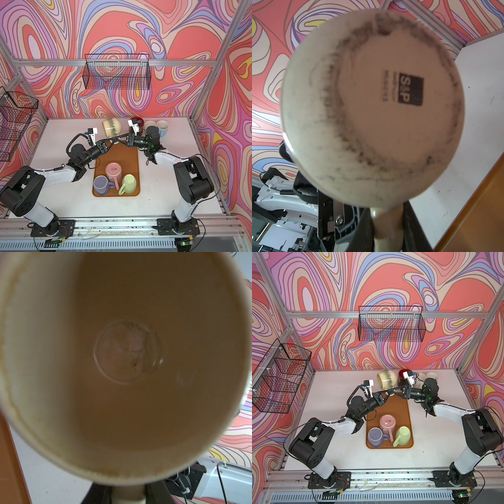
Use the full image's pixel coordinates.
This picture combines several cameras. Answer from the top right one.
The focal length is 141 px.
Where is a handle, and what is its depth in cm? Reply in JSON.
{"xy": [385, 214], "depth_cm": 6.7}
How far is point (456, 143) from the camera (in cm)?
7.0
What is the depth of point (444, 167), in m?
0.070
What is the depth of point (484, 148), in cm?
31.9
